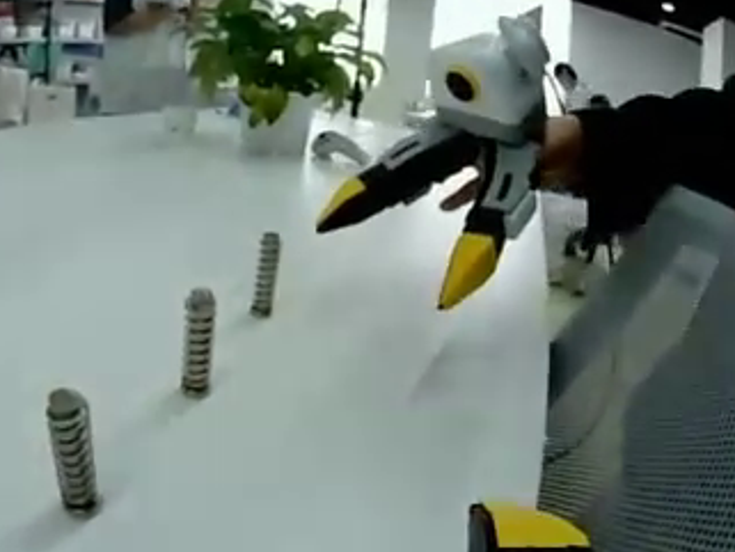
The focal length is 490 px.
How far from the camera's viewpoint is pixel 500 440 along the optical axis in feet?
0.856

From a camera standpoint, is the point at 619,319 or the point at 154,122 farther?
the point at 154,122

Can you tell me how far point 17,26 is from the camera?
287.8 centimetres

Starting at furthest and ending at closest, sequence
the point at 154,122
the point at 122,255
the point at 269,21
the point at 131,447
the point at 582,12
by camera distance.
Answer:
the point at 582,12 > the point at 154,122 > the point at 269,21 > the point at 122,255 > the point at 131,447

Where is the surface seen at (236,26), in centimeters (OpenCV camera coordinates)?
(-20.9, -44.9, 76.6)

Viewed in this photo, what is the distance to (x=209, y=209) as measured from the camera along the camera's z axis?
1.753 feet

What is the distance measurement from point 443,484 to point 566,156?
0.828 feet

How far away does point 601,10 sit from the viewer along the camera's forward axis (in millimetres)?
4053

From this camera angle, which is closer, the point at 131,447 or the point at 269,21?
the point at 131,447

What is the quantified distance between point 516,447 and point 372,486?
96 mm

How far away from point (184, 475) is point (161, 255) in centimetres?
25.3

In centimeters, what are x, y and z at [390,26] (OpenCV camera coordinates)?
(37.4, -260.2, 468.0)

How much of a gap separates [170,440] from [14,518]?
0.272ft

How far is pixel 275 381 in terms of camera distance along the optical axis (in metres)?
0.267

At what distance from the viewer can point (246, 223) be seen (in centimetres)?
51.5

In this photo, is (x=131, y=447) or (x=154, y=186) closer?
(x=131, y=447)

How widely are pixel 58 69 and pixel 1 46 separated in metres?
0.691

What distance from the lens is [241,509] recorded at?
179 millimetres

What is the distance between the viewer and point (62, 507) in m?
0.150

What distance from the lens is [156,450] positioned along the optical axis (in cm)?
19.6

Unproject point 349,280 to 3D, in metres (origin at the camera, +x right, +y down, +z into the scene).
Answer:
(-0.016, 0.004, 0.421)

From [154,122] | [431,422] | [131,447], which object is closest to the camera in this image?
[131,447]

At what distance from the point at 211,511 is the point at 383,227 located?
0.447 metres
